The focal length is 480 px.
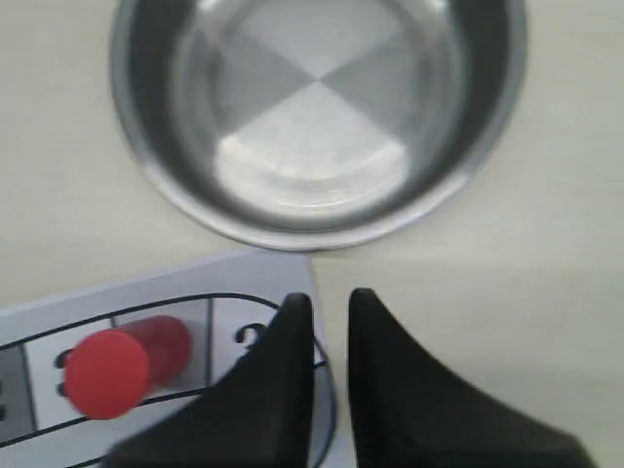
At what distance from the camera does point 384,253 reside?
243 mm

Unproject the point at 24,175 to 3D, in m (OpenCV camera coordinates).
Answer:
(-0.147, -0.021, 0.249)

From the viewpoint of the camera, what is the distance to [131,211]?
24.7 centimetres

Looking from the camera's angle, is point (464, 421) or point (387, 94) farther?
point (387, 94)

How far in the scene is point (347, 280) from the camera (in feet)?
0.793

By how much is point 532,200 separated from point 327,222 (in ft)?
0.347

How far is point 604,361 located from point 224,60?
243 mm

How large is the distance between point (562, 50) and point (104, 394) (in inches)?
10.66

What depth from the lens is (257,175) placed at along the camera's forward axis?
24.7cm

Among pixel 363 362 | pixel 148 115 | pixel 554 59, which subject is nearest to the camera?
pixel 363 362

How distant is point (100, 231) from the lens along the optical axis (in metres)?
0.246

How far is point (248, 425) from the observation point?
0.061m

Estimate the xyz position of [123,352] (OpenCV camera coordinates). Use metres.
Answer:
(-0.072, 0.052, 0.187)

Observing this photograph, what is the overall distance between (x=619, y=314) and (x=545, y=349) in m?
0.041

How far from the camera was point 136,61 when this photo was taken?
216 mm

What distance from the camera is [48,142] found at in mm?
250

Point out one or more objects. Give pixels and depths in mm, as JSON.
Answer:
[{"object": "board", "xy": [58, 303], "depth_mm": 242}, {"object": "bowl", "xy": [136, 147], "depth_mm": 203}]
